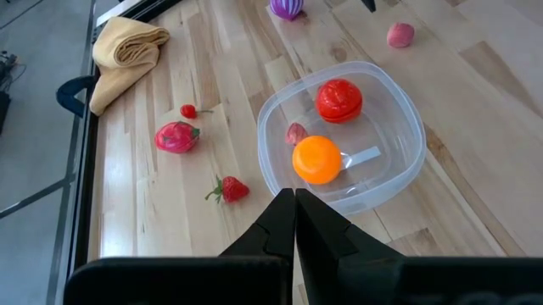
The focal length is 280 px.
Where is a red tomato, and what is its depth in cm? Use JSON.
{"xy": [338, 94], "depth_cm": 31.0}
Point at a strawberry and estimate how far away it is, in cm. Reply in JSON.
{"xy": [231, 189], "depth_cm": 34.1}
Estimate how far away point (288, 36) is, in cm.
44.9
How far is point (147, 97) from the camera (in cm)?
52.7
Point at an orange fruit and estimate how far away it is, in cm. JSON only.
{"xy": [317, 153], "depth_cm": 28.9}
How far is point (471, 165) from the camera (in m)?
0.27
